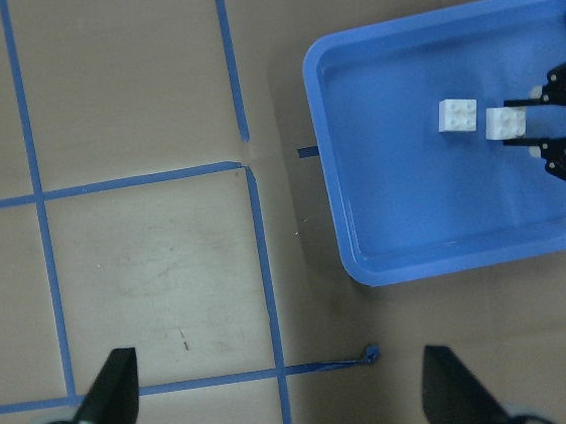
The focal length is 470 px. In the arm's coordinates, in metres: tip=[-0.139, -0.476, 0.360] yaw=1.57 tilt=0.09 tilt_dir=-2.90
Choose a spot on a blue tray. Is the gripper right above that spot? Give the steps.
Blue tray: at (428, 202)
Where the gripper would land: (264, 229)
Gap right in the image ≈ 0.183 m
Gap up in the image ≈ 0.029 m
Image right, in the arm's axes = (cos(yaw), sin(yaw)) = (cos(1.57), sin(1.57)) = (0.001, 1.000)
Image up, in the arm's axes = (-sin(yaw), cos(yaw)) = (-1.000, 0.001)
Move = gap right * image right + gap up * image up = 0.183 * (0.001, 1.000) + 0.029 * (-1.000, 0.001) = (-0.029, 0.183) m
New position = tip + move = (-0.139, -0.476) + (-0.029, 0.183) = (-0.168, -0.293) m
Length of the move = sqrt((-0.029)^2 + 0.183^2) = 0.185 m
Lined up (within 0.02 m)? 0.185 >= 0.02, so no
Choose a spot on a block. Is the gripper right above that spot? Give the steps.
Block: at (457, 112)
Where the gripper would land: (264, 229)
Gap right in the image ≈ 0.207 m
Gap up in the image ≈ 0.128 m
Image right, in the arm's axes = (cos(yaw), sin(yaw)) = (cos(1.57), sin(1.57)) = (0.001, 1.000)
Image up, in the arm's axes = (-sin(yaw), cos(yaw)) = (-1.000, 0.001)
Move = gap right * image right + gap up * image up = 0.207 * (0.001, 1.000) + 0.128 * (-1.000, 0.001) = (-0.128, 0.207) m
New position = tip + move = (-0.139, -0.476) + (-0.128, 0.207) = (-0.267, -0.269) m
Length of the move = sqrt((-0.128)^2 + 0.207^2) = 0.243 m
Lined up (within 0.02 m)? 0.243 >= 0.02, so no
